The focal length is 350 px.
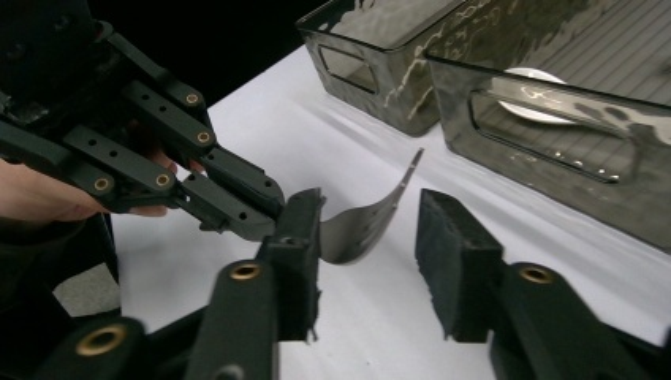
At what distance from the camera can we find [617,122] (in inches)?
5.20

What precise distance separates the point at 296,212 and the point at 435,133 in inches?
8.16

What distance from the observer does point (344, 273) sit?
0.712 feet

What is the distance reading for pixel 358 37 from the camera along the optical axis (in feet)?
1.218

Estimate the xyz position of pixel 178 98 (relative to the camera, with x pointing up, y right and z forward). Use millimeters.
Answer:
(43, -74, 162)

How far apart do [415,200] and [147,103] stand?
0.546 ft

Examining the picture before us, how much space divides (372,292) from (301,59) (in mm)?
371

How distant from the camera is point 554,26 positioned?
0.886 ft

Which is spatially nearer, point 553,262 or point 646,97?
point 553,262

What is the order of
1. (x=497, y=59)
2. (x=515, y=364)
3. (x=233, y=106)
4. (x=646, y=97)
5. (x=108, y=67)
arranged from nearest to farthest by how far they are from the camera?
1. (x=515, y=364)
2. (x=108, y=67)
3. (x=646, y=97)
4. (x=497, y=59)
5. (x=233, y=106)

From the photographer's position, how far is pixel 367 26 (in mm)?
371

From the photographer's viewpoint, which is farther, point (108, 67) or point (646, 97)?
point (646, 97)

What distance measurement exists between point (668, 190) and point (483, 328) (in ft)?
0.387

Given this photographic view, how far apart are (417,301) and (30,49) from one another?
0.207 m

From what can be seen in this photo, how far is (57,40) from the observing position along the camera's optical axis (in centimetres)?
14.2

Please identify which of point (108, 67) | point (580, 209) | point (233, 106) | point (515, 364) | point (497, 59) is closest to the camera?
point (515, 364)

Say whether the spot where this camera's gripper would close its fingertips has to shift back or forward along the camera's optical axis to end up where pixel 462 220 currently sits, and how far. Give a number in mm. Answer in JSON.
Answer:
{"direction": "back", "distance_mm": 28}

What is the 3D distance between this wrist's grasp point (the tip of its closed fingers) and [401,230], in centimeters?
11.5

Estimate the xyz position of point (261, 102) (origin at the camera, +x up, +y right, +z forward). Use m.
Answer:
(0.109, -0.091, 0.428)

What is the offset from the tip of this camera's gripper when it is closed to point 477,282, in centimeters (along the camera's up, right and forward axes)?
(-1.3, 2.2, -3.8)

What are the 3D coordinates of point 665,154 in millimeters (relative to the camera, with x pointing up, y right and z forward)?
(13, 122, 126)

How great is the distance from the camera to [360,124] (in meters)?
0.318

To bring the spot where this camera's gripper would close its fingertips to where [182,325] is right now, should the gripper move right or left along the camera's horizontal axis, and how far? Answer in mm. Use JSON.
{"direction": "left", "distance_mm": 38}

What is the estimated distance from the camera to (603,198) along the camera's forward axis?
0.163 meters

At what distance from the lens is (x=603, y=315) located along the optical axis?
0.149 m

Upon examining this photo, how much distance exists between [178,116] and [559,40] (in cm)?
29.3
